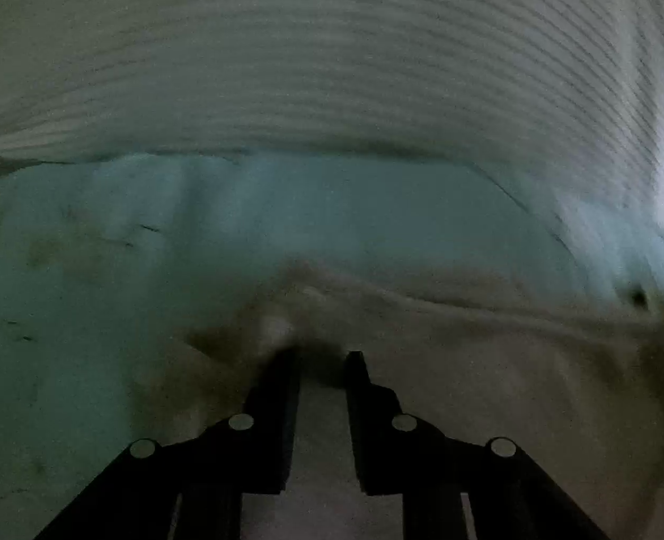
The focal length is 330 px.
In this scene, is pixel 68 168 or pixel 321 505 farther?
pixel 68 168

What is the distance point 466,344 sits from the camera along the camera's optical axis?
137mm

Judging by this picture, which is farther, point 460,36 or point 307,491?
point 460,36

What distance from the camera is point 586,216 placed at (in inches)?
8.29

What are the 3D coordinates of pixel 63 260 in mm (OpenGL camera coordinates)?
(-160, 7, -148)

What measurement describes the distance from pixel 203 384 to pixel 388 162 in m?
0.156

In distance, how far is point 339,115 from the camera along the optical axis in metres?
0.164

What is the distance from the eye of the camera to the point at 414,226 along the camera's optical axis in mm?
177

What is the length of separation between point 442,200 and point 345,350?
0.112 meters

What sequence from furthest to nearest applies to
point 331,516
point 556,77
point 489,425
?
point 556,77 > point 489,425 > point 331,516

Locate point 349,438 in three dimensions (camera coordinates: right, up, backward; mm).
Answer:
(7, -64, -112)

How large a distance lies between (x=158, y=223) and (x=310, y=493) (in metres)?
0.155

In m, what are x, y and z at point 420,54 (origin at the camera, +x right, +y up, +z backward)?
(0.047, 0.112, -0.140)

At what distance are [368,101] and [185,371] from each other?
6.27 inches

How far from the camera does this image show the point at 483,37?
0.426ft

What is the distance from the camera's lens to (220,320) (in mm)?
134

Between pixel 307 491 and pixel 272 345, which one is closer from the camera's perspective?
pixel 307 491

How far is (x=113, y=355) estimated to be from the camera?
4.84 inches

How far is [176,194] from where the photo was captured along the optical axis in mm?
175

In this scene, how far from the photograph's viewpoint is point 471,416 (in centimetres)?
12.1

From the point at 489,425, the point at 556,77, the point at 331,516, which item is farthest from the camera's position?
the point at 556,77

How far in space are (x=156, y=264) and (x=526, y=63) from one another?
0.781 feet

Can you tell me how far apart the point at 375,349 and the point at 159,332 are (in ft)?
0.313
